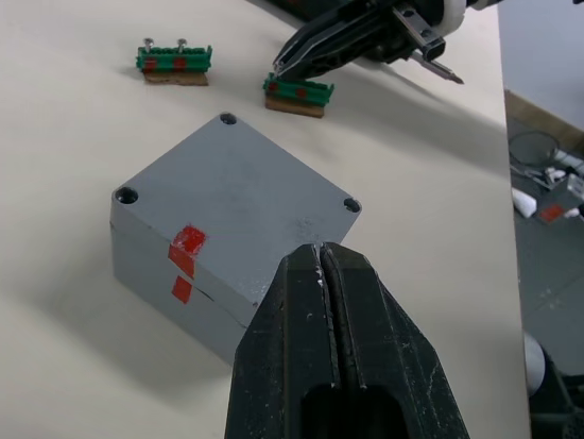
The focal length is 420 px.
the lid at (236,199) range from camera ... 162 millimeters.
the surface at (308,148) range from camera ... 276 millimeters.
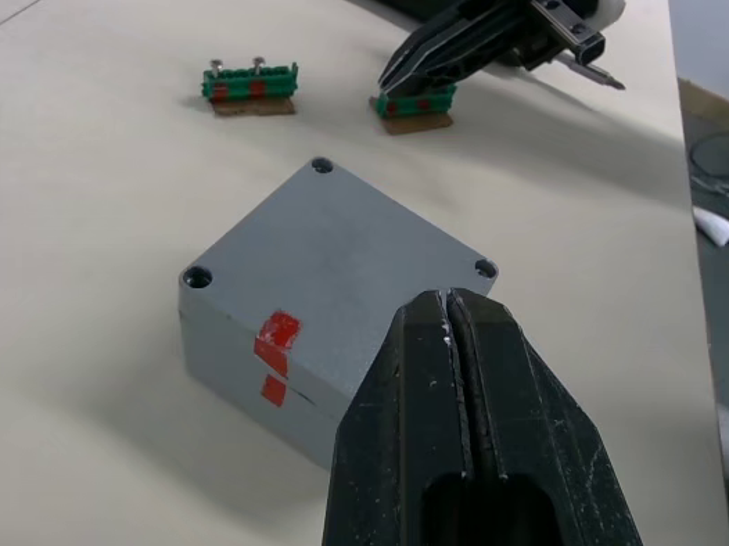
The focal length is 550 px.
the box at (247,351) range from camera ... 156 millimeters.
the lid at (344,251) range from camera ... 172 millimeters.
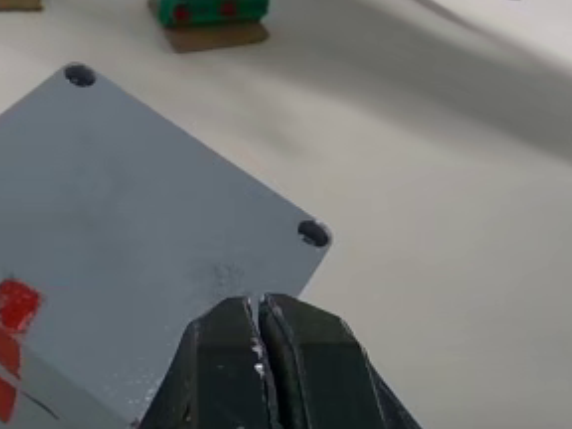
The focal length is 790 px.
the green screw holder at (209,6) range from camera ... 293 millimeters.
the surface at (124,243) range from camera ... 159 millimeters.
